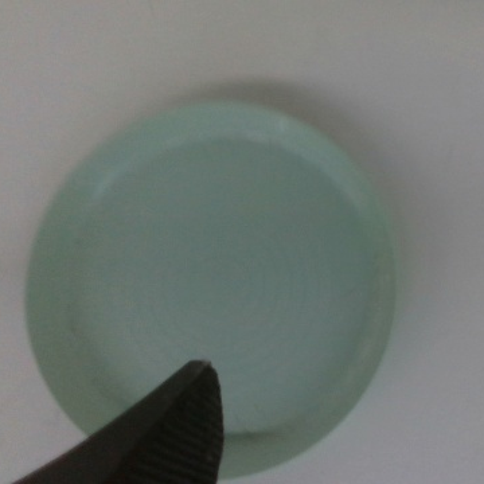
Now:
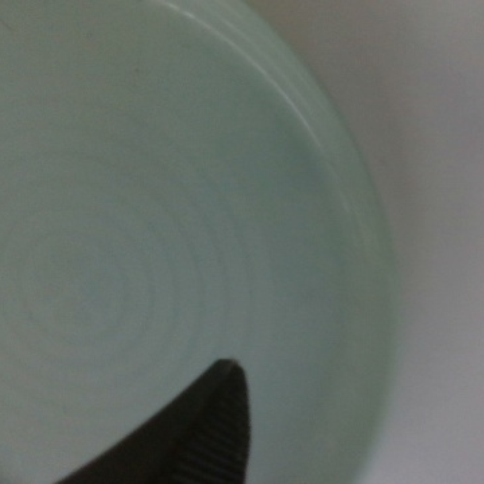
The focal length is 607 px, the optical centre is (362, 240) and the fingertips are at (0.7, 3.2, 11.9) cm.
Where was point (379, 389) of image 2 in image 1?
[385, 347]
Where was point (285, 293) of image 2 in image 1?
[337, 289]
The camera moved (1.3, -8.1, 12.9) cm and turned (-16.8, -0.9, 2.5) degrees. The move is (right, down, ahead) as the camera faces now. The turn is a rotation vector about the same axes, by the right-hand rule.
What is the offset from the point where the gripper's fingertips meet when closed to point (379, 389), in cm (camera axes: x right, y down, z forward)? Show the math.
In image 1: (385, 347)
Lens distortion: small
Corrected for the turn = (385, 347) rotated by (16.8, 0.9, -2.5) degrees = (395, 166)
Disparity in y = 166 - 389 = -223 px
Pixels from centre = 166 - 240 = -74 px
Depth = (focal length * move down - pixels from centre * move ahead) / disparity = (607 * (-8.1) - (-74) * 12.9) / (-223) = (-4916.7 - (-954.6)) / (-223) = -3962.1 / (-223) = 17.8 cm
Right of the camera = (x - centre x) * depth / focal length = (379 - 362) * 17.8 / 607 = 0.5 cm
Down from the camera = (y - centre y) * depth / focal length = (389 - 240) * 17.8 / 607 = 4.4 cm
From the fingertips = (right, down, depth) - fingertips = (0.5, 4.4, 17.8) - (0.7, 3.2, 11.9) = (-0.2, 1.2, 5.9) cm
If I closed now, would that point be between the fingertips? no
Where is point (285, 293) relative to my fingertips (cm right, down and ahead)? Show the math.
In image 1: (337, 289)
Lens distortion: small
Corrected for the turn = (337, 289) rotated by (16.8, 0.9, -2.5) degrees = (344, 110)
Disparity in y = 110 - 293 = -183 px
Pixels from centre = 110 - 240 = -130 px
Depth = (focal length * move down - pixels from centre * move ahead) / disparity = (607 * (-8.1) - (-130) * 12.9) / (-183) = (-4916.7 - (-1677)) / (-183) = -3239.7 / (-183) = 17.7 cm
Right of the camera = (x - centre x) * depth / focal length = (285 - 362) * 17.7 / 607 = -2.2 cm
Down from the camera = (y - centre y) * depth / focal length = (293 - 240) * 17.7 / 607 = 1.5 cm
From the fingertips = (right, down, depth) - fingertips = (-2.2, 1.5, 17.7) - (0.7, 3.2, 11.9) = (-2.9, -1.7, 5.8) cm
If I closed now, would that point be between the fingertips? no
